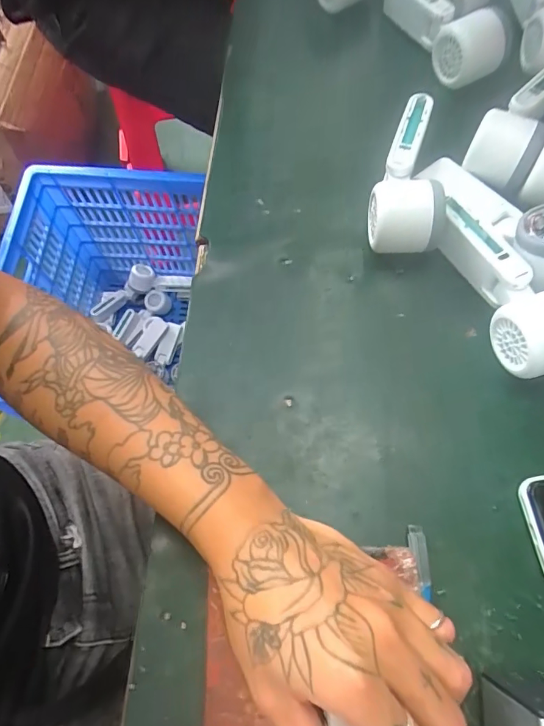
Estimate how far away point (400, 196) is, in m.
0.39
